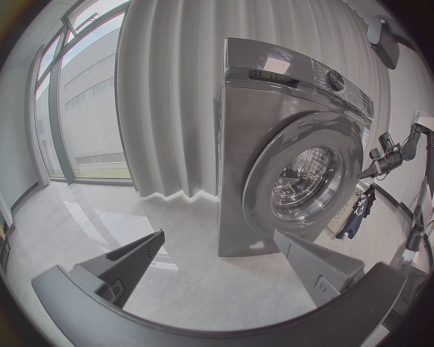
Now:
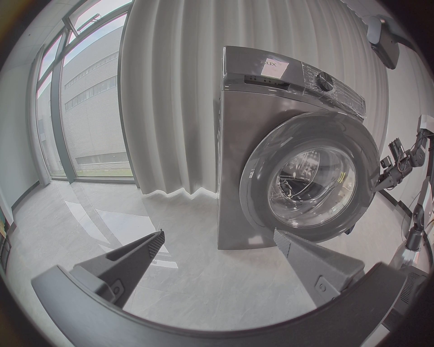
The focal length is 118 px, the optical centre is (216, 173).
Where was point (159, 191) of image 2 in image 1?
[157, 193]
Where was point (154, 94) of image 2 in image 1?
[151, 93]
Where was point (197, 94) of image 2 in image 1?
[196, 93]
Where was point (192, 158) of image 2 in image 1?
[191, 160]
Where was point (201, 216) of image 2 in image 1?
[201, 220]
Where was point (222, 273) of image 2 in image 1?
[222, 282]
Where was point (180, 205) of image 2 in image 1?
[179, 208]
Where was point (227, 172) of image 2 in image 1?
[229, 179]
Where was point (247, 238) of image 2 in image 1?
[248, 245]
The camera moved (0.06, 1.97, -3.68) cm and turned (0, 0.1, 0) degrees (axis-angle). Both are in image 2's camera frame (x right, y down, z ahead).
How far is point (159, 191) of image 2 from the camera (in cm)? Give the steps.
In image 1: (157, 193)
Lens distortion: too large to triangulate
Depth by eye ≈ 106.6 cm
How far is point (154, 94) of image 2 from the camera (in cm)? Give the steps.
In image 1: (151, 93)
Lens distortion: too large to triangulate
Depth by eye ≈ 62.9 cm
